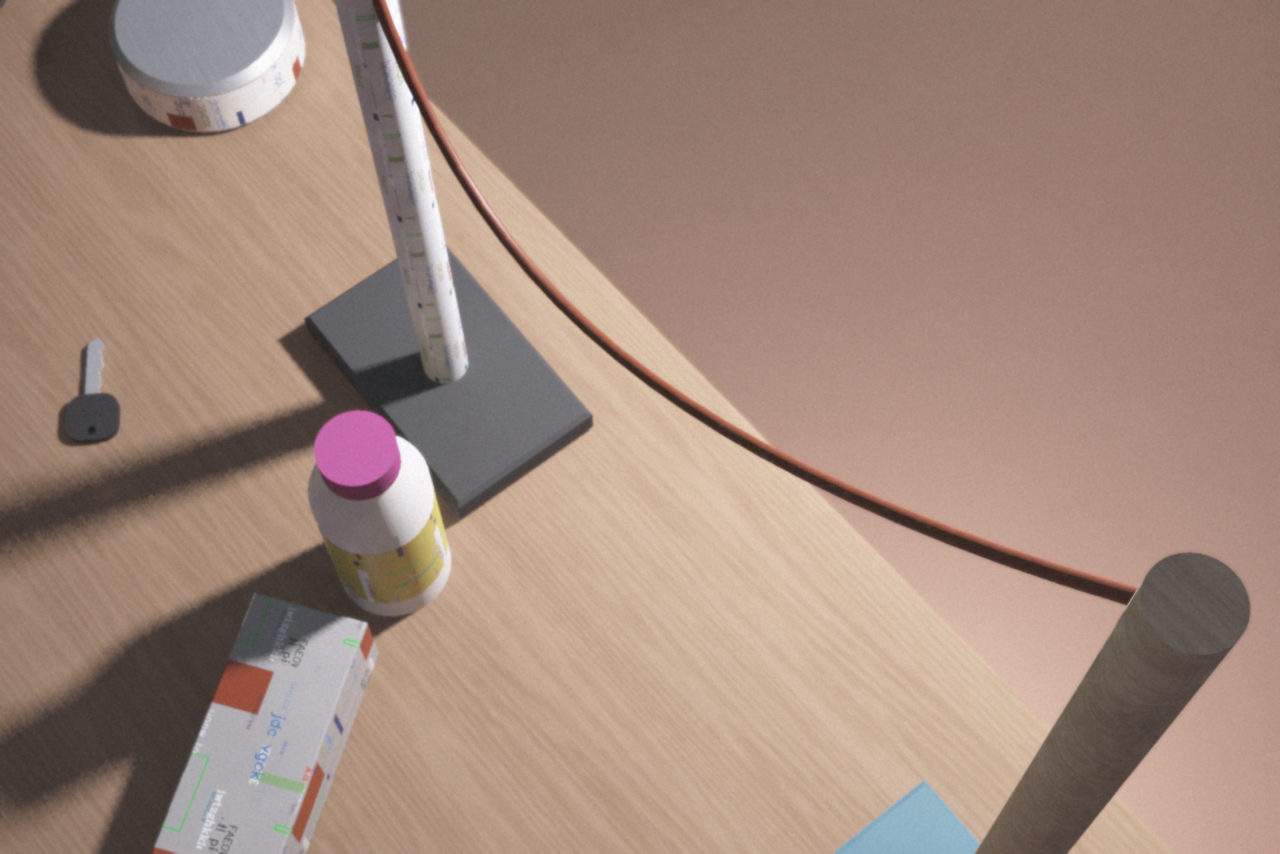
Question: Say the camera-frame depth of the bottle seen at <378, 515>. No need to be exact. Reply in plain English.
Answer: Maybe 69 centimetres.

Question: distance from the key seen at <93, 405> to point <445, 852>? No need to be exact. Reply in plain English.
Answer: That's roughly 25 centimetres.

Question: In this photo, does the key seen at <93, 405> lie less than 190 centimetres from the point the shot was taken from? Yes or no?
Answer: yes

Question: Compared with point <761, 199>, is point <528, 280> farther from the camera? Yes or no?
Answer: no

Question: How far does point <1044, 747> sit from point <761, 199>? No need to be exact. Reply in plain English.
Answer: Roughly 117 centimetres.

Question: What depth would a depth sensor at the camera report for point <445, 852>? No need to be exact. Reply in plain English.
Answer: Estimated at 73 centimetres.

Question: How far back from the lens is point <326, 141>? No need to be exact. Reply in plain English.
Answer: I'd say 87 centimetres.

